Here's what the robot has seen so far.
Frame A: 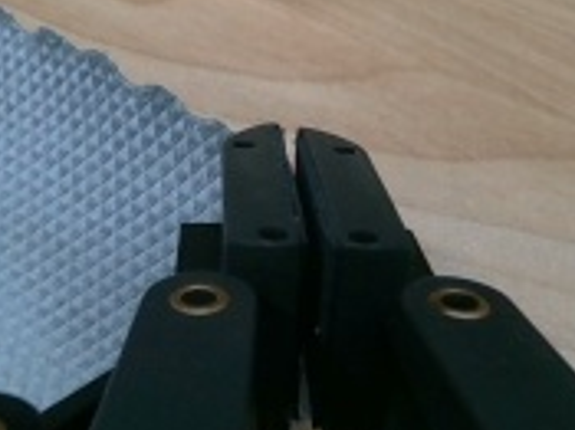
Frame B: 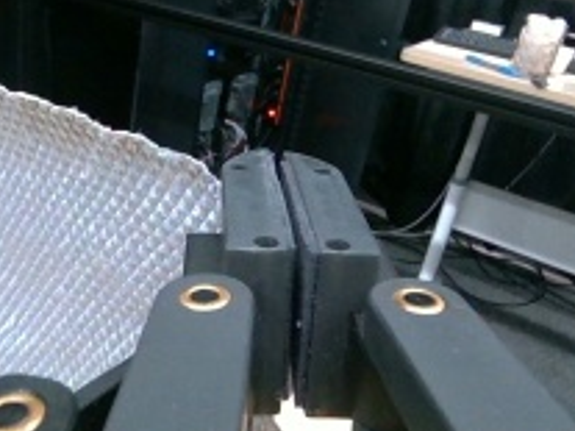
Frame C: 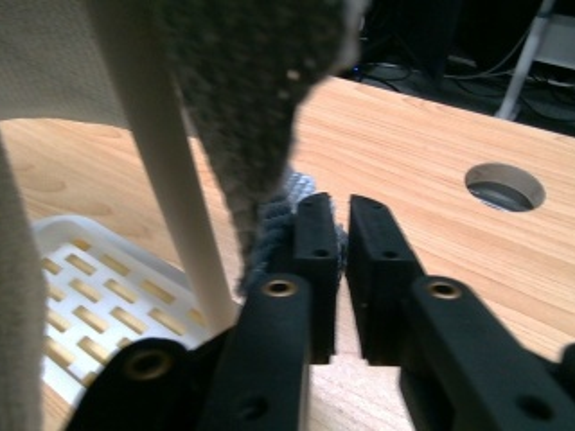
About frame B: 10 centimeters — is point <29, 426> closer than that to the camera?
Yes
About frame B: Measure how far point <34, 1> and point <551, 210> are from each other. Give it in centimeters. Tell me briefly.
The distance of point <34, 1> from point <551, 210> is about 132.4 centimeters.
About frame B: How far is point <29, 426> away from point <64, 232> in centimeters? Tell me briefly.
Straight-line distance, point <29, 426> to point <64, 232>: 10.5 centimeters.
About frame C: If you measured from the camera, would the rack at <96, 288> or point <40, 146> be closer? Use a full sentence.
Looking at the rack at <96, 288> and point <40, 146>, what sits nearer the lens is the rack at <96, 288>.
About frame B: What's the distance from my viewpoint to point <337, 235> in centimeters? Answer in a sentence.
The distance from the camera to point <337, 235> comes out to 8.4 centimeters.
